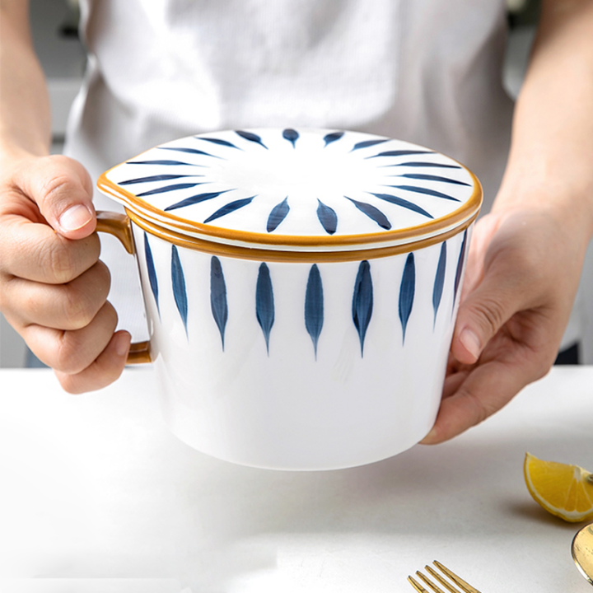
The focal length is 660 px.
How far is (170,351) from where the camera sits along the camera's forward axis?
0.40m

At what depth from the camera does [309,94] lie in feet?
2.23

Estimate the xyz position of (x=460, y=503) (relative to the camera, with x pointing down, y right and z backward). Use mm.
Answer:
(150, 119, -476)

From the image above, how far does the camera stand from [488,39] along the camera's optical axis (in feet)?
2.35

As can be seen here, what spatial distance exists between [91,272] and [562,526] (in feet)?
1.21

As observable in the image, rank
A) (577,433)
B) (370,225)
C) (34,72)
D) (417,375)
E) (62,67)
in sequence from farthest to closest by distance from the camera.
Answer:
(62,67) > (34,72) > (577,433) > (417,375) > (370,225)

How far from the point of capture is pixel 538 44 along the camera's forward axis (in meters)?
0.74

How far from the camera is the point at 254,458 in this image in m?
0.40

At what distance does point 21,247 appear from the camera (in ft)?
1.44

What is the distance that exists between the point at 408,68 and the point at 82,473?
0.50 metres

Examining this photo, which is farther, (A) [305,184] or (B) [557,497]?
(B) [557,497]

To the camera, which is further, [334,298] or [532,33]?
[532,33]

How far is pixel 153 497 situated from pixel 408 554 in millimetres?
186

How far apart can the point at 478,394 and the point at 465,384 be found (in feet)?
0.09

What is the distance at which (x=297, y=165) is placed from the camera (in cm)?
42

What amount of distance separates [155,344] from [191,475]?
137mm

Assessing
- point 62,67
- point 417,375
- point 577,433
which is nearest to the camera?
point 417,375

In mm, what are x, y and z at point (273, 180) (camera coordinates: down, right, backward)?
(-69, -13, -391)

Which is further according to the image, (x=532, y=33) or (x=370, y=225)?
(x=532, y=33)

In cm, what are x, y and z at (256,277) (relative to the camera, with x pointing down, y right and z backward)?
(-1, -2, -34)

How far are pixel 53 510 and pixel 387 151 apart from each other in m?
0.34

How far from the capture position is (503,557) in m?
0.42

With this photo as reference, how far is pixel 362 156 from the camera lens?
1.42ft
